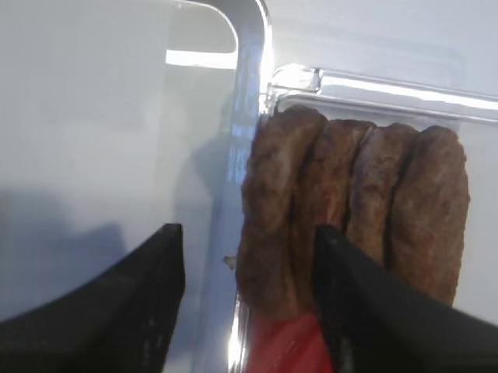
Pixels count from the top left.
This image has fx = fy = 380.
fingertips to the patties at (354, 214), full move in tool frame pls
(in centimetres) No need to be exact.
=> 4 centimeters right, then 0 centimeters up, then 2 centimeters forward.
